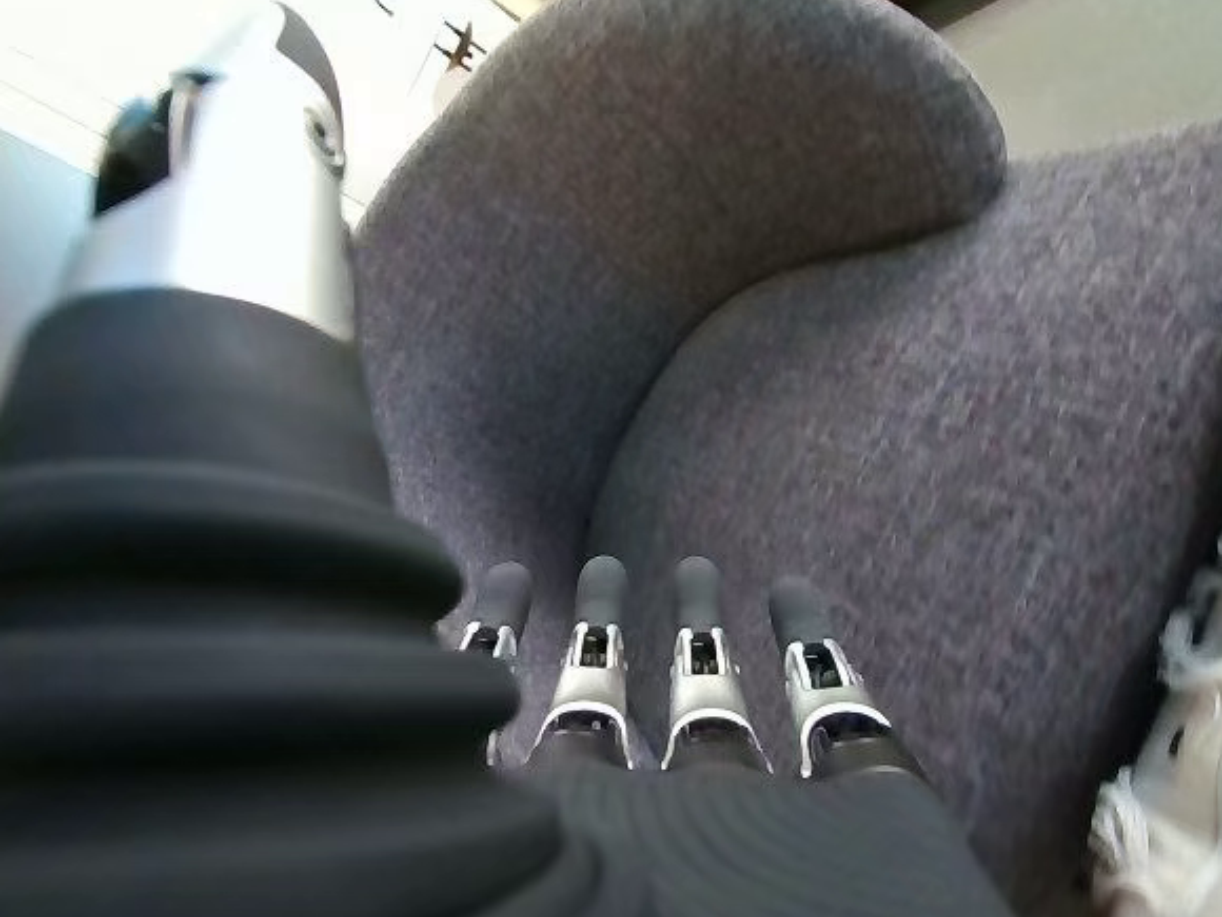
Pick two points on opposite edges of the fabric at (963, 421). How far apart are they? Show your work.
Physical size ≈ 49.4 cm
Opposite edges: (724, 307), (1211, 539)
Size in pixels = sqrt((1211 - 724)^2 + (539 - 307)^2) = 539 px
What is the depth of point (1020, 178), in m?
0.512
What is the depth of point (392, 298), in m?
0.796
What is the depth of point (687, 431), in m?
0.712
